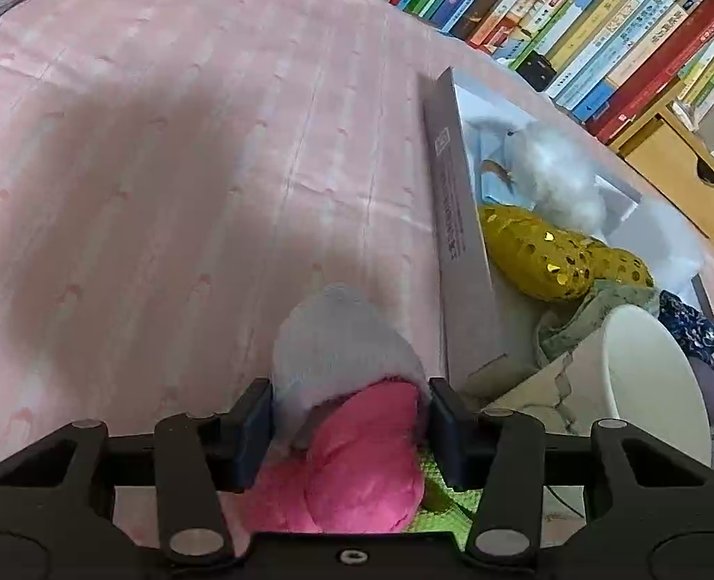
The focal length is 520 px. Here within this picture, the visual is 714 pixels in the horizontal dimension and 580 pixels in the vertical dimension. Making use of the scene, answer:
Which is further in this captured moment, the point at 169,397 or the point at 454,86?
the point at 454,86

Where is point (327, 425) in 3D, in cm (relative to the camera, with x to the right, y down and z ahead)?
(-0.7, 3.3, 12.6)

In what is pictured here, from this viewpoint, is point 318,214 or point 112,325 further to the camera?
point 318,214

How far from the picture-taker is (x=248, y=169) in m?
0.234

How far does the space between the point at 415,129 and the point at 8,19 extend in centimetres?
25.5

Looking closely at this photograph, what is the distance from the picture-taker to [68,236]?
0.171 m

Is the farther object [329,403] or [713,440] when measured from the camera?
[713,440]

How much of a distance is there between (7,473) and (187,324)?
0.374 feet

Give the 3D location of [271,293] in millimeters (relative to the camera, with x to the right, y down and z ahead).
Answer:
(-34, 1, 208)

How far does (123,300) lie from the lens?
172mm

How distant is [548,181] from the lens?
291 mm

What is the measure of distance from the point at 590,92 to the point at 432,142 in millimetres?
340

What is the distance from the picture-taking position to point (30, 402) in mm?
138

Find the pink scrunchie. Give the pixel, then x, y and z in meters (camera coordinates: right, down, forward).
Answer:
(357, 468), at (0.000, 0.042, 0.117)

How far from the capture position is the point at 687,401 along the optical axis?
17.5cm

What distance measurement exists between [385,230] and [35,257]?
0.540ft

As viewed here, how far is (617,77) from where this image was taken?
0.510 m

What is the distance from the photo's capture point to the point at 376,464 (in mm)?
118
